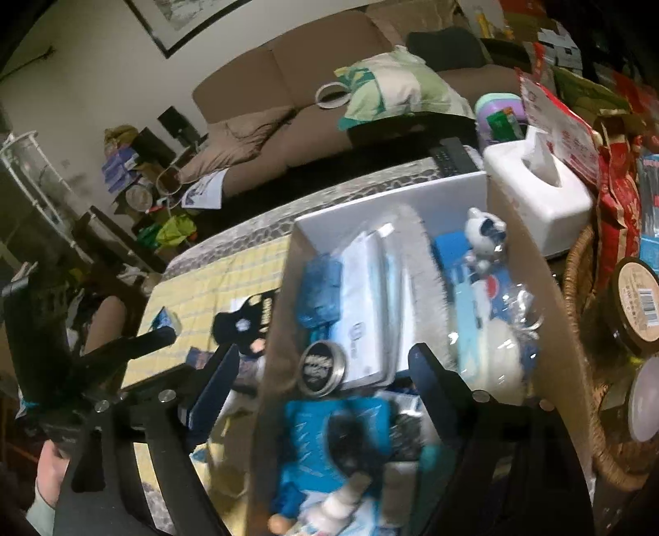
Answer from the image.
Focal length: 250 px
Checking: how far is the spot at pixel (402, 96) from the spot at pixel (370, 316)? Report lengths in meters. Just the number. 0.783
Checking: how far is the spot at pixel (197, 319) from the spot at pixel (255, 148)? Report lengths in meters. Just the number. 0.798
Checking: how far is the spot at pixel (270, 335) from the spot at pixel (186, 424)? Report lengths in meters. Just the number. 0.167
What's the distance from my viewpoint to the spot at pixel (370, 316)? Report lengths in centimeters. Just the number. 23.7
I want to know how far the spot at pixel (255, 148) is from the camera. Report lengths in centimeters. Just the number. 96.4
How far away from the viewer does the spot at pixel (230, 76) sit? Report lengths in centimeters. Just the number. 111.0
